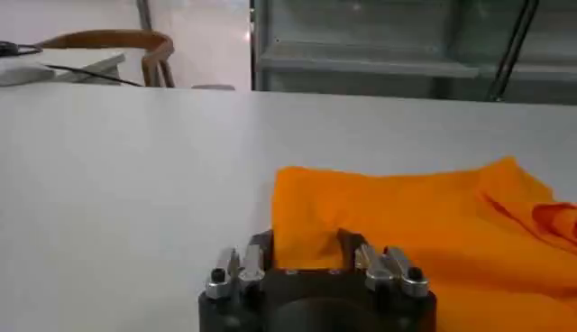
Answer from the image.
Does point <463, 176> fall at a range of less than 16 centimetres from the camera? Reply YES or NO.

NO

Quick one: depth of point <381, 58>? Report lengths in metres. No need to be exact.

1.20 metres

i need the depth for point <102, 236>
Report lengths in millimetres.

229 millimetres

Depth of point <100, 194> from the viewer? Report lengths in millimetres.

275 millimetres

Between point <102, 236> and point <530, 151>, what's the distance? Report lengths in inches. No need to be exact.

18 inches

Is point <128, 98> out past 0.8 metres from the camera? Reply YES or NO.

NO

